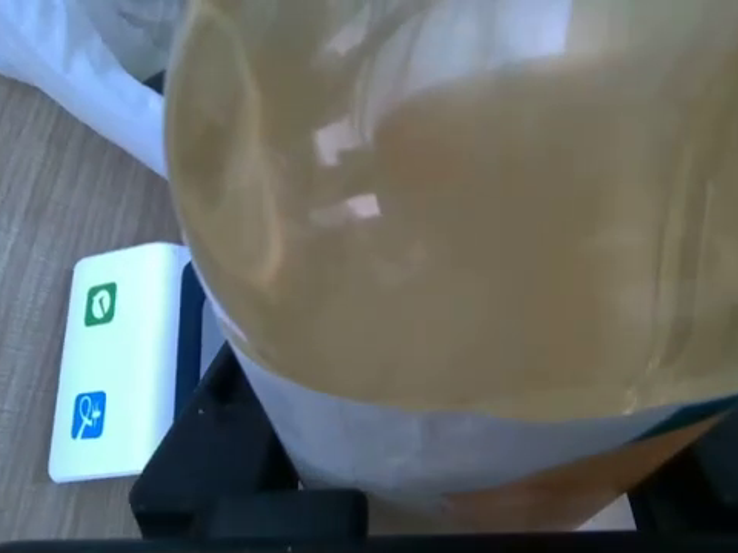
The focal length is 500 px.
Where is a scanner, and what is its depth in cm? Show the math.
Pixel: (123, 383)
Edges: (124, 475), (155, 243)
Size in pixels = √((155 − 124)² + (475 − 243)²) = 234 px
Real size ≈ 9.5 cm
Distance from the camera = focal length × real size / size in pixels = 500 × 9.5 / 234 = 20.3 cm
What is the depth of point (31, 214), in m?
0.221
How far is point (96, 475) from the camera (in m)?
0.195
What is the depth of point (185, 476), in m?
0.071
